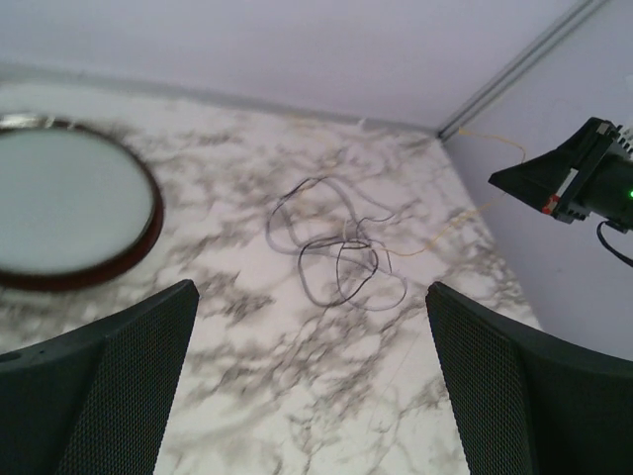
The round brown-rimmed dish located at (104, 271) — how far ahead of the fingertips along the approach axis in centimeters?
approximately 13.0 centimetres
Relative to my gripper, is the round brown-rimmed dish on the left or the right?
left
